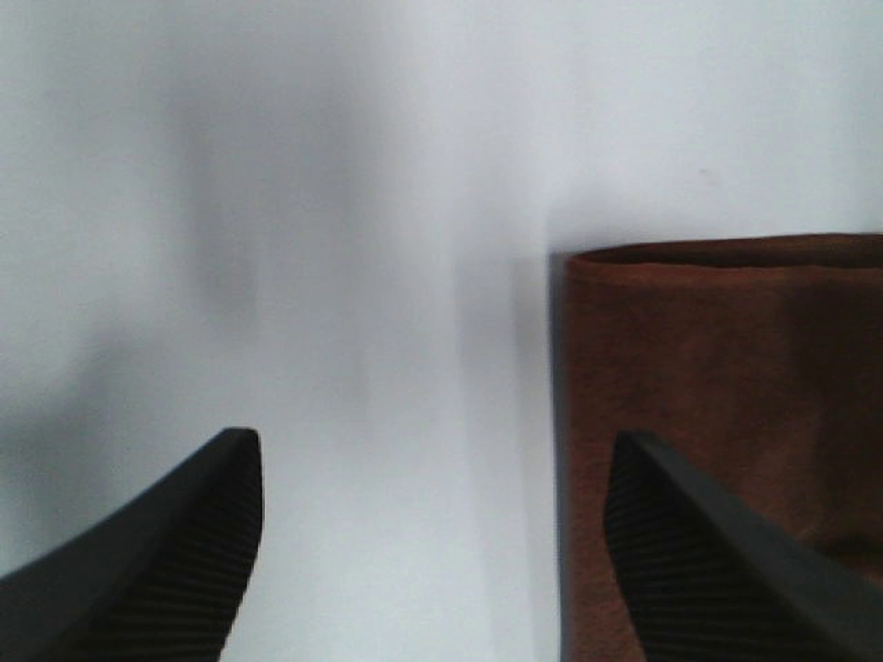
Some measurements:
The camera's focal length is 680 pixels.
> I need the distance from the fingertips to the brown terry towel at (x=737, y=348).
Something like 142 mm.
